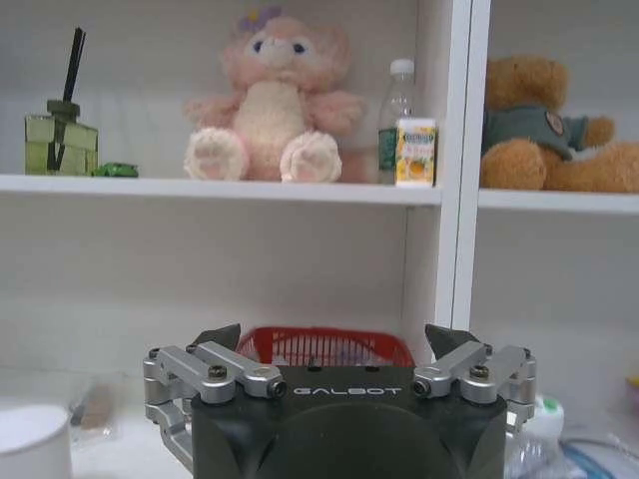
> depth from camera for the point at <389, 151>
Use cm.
52.9 cm
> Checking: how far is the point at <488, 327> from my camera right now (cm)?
67.0 cm
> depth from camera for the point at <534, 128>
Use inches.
20.3 in
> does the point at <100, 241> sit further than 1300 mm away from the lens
no
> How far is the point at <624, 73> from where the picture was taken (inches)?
24.3 in
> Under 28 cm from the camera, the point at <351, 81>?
no
